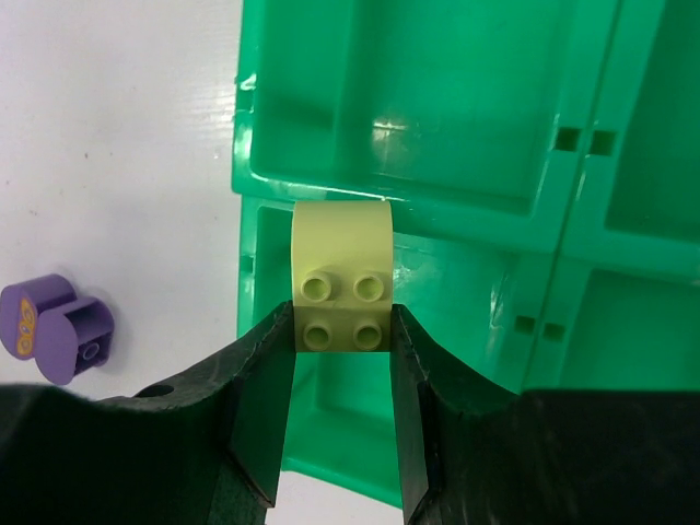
Q: how far the pale yellow-green lego at (341, 240) from the purple lego at (73, 333)
Report lengths in centimeters.
A: 25.6
Q: In the real world, how wide is the pale yellow-green lego at (341, 240)? Report lengths in centimeters.
A: 3.2
Q: How much distance separates the camera from the purple lego at (73, 333)? Report lengths in centimeters.
A: 29.6
Q: What is the real-world size of the pale yellow-green lego at (341, 240) at its longest? Report lengths in centimeters.
A: 5.1
